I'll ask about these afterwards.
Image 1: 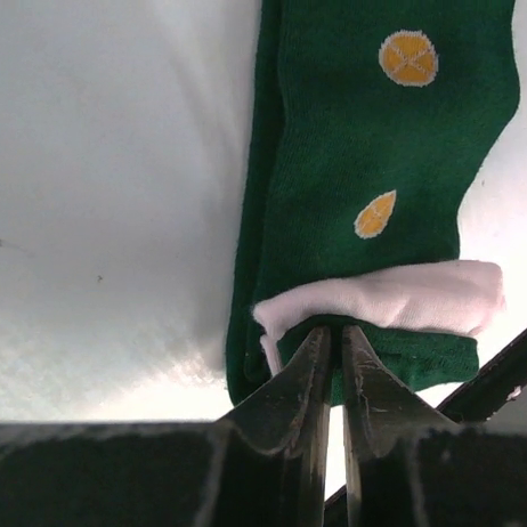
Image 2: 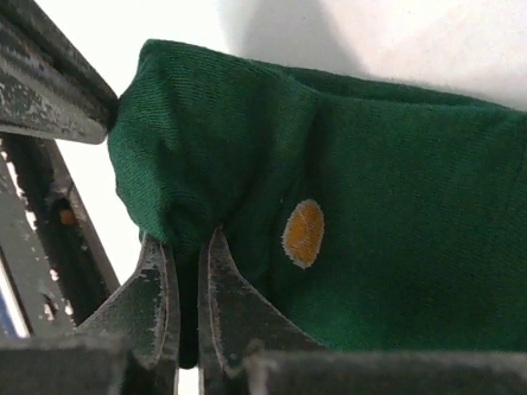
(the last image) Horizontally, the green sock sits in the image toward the right.
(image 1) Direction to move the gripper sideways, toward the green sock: right.
